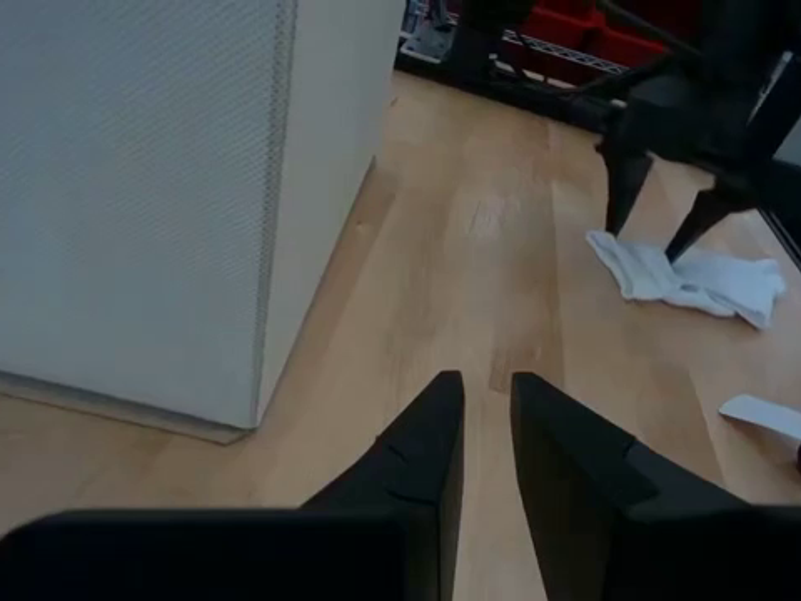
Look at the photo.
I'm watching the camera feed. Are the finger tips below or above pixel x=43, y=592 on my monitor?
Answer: above
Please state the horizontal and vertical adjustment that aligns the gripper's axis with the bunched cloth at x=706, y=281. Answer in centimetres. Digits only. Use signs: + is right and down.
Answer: (19.6, 6.8)
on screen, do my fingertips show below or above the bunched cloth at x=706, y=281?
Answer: below
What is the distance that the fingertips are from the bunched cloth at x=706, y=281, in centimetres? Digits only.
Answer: 36.7
